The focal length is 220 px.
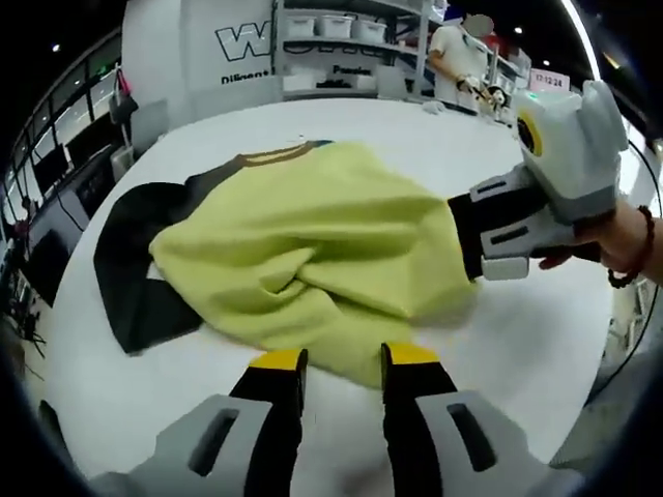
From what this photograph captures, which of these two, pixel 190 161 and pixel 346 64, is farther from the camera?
pixel 346 64

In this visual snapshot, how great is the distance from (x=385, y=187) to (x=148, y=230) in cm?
24.5

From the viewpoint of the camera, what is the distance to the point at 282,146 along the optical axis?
0.358 metres

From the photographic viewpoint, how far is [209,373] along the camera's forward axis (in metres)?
0.107

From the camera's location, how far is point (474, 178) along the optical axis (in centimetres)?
31.0

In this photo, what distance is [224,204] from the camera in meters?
0.223

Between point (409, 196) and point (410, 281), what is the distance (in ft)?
0.198

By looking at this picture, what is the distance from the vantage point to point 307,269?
0.147 meters

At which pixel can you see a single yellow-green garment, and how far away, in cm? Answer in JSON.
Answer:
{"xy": [311, 249], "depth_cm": 15.1}

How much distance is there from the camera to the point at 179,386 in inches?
3.77

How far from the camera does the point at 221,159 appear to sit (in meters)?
0.330

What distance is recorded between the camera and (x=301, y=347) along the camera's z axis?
12.4cm

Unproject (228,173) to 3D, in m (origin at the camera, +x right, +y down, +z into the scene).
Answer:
(-0.154, -0.107, 0.275)

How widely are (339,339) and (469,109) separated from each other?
158.7 centimetres

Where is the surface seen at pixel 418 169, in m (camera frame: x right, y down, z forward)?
(0.126, -0.122, 0.308)

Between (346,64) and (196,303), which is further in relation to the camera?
(346,64)

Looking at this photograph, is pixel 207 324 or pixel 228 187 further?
pixel 228 187

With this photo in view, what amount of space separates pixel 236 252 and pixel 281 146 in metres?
0.278
